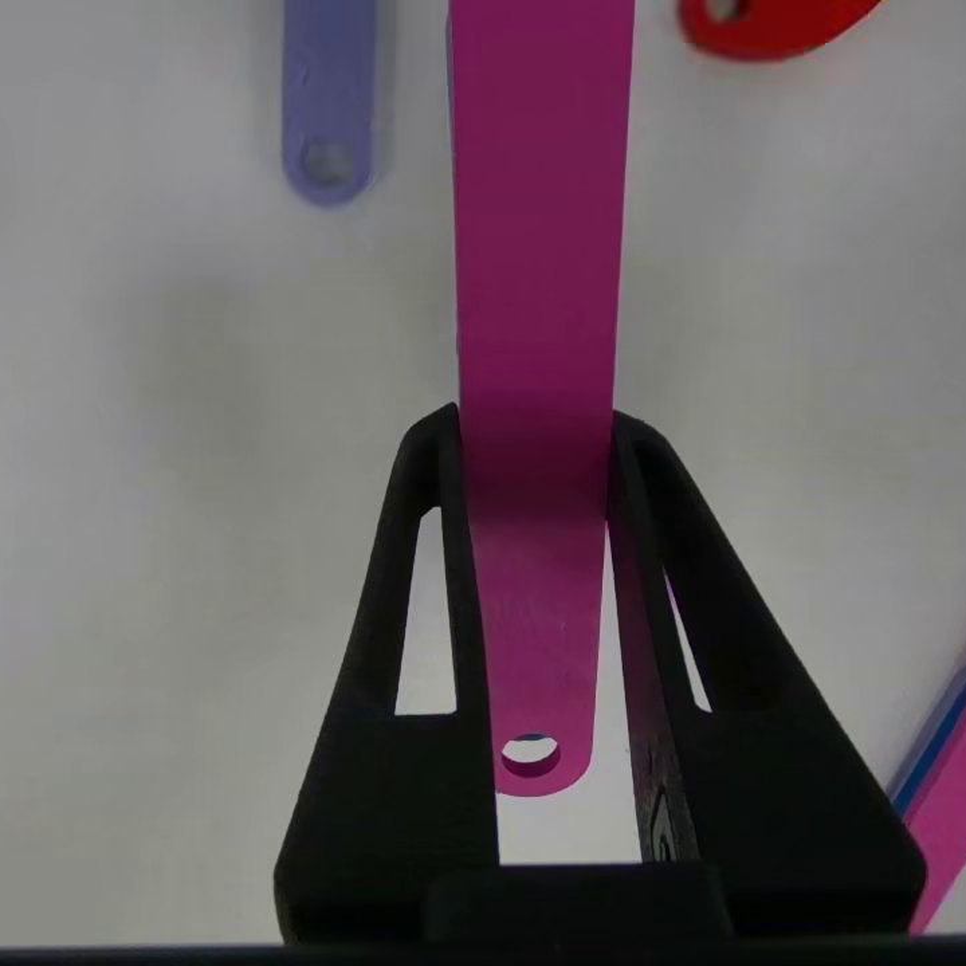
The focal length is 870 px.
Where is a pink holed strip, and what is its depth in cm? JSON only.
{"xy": [538, 48], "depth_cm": 10.0}
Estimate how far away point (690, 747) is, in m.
0.076
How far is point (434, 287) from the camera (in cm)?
18.9
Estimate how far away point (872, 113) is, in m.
0.192
